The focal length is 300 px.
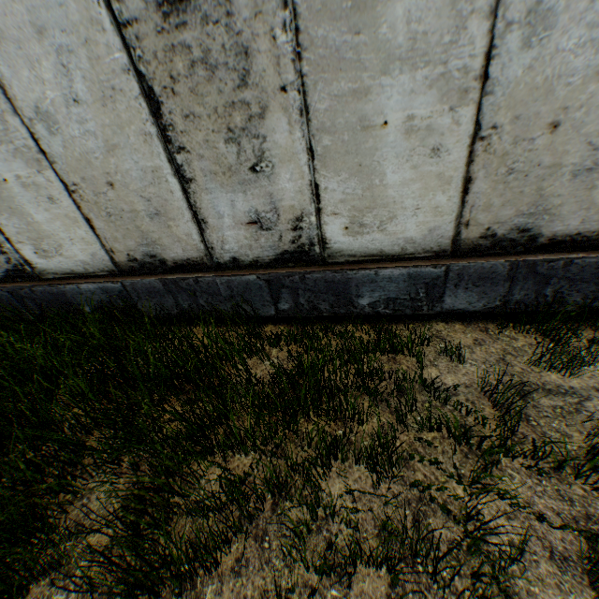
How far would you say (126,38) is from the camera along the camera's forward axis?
214 centimetres

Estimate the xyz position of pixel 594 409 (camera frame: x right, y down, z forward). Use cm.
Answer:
(237, 88, 240)

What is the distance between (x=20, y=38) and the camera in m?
2.23

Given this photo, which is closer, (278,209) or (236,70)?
(236,70)

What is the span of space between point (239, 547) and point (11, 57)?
4033mm

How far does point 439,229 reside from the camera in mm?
2703

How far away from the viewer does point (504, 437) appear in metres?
2.22

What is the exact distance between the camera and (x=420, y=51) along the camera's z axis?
1960 millimetres

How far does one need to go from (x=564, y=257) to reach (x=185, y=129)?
3.46 metres

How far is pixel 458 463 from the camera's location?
2.26m

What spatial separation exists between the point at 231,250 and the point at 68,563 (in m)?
2.80

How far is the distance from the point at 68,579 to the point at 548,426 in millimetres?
3712

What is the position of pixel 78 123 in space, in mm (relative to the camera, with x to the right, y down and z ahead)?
(-1895, -1511, 2564)

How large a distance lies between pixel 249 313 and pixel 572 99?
10.6ft

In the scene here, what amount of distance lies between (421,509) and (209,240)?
294 cm

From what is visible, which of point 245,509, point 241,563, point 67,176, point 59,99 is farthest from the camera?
point 67,176

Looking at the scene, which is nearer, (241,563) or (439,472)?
(241,563)

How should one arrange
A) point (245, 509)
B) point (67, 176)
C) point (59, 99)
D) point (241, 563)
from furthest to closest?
1. point (67, 176)
2. point (59, 99)
3. point (245, 509)
4. point (241, 563)

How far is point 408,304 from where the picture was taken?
10.6ft

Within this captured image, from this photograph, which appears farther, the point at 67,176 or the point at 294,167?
the point at 67,176

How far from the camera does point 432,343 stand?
10.4 feet

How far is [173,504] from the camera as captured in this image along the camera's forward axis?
225cm

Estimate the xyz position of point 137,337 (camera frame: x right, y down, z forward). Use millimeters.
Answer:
(-1852, 432, 3416)
